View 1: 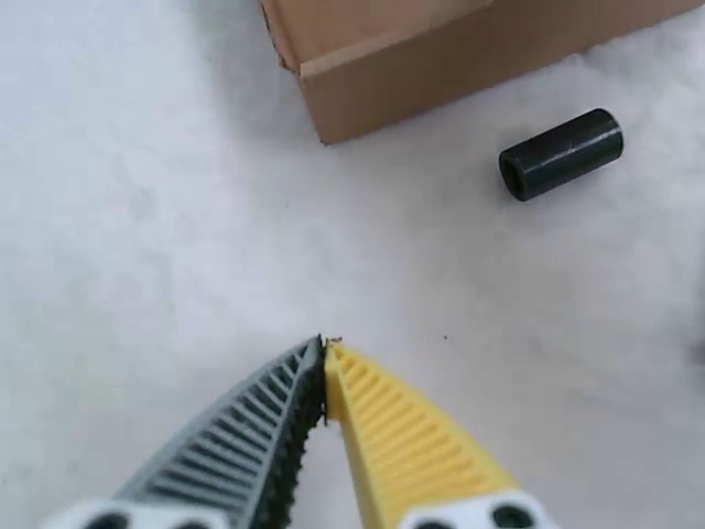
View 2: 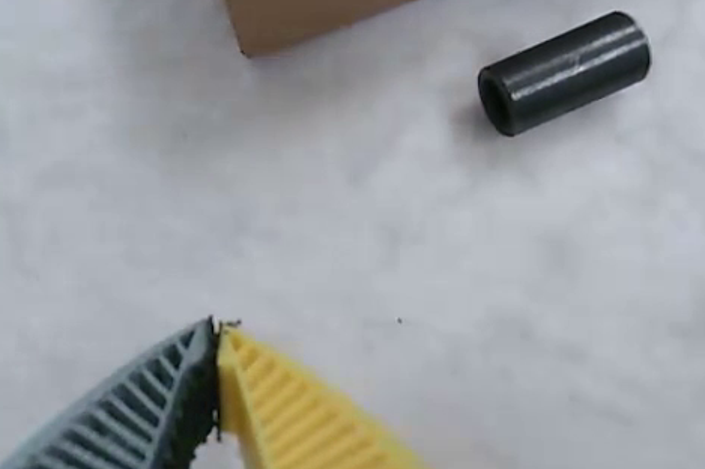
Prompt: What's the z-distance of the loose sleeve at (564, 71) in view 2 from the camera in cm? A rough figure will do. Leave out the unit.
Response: 16

